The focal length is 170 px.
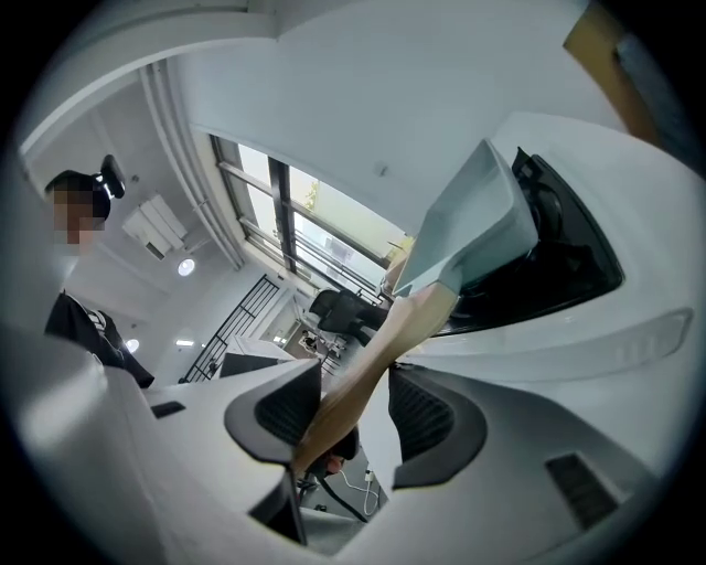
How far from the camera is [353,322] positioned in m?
1.607

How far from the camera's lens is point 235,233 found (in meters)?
4.286

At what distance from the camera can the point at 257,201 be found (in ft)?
9.625

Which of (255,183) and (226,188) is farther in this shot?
(226,188)

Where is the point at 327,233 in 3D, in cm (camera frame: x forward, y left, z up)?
(259.8, 43.6, 74.1)

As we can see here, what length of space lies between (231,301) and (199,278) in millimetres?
1503

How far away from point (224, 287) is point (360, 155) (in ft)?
20.545

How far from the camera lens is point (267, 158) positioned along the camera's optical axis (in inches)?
76.51

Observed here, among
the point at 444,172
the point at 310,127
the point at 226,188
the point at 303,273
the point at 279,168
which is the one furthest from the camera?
the point at 303,273

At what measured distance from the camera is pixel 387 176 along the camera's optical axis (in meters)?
1.145

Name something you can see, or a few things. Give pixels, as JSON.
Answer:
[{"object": "handle", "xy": [375, 363]}]

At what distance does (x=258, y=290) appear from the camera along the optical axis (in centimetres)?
547.2

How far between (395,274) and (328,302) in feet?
2.137

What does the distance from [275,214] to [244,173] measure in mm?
992

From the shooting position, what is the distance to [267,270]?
5.105 m

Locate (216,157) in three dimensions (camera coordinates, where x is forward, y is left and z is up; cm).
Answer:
(232.8, 277.4, 247.1)

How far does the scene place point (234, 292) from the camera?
202.34 inches

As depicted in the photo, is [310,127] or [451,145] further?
[310,127]
